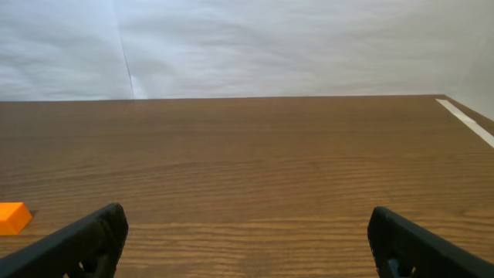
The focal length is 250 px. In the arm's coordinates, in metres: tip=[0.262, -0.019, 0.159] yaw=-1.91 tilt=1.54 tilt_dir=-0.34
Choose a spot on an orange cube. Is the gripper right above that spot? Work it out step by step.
Orange cube: pixel (16, 216)
Going straight down, the gripper lands: below the image
Gap right in the image ≈ -0.271 m
Gap up in the image ≈ 0.133 m
Image right, in the arm's axes = (cos(yaw), sin(yaw)) = (cos(-1.91), sin(-1.91)) = (-0.333, -0.943)
Image up, in the arm's axes = (-sin(yaw), cos(yaw)) = (0.943, -0.333)
Move = gap right · image right + gap up · image up = -0.271 · (-0.333, -0.943) + 0.133 · (0.943, -0.333) = (0.216, 0.211) m
Goal = tip + move = (0.262, -0.019) + (0.216, 0.211) = (0.478, 0.192) m
Length of the move = √(0.216² + 0.211²) = 0.302 m
Lined up (within 0.02 m)? 0.302 ≥ 0.02, so no
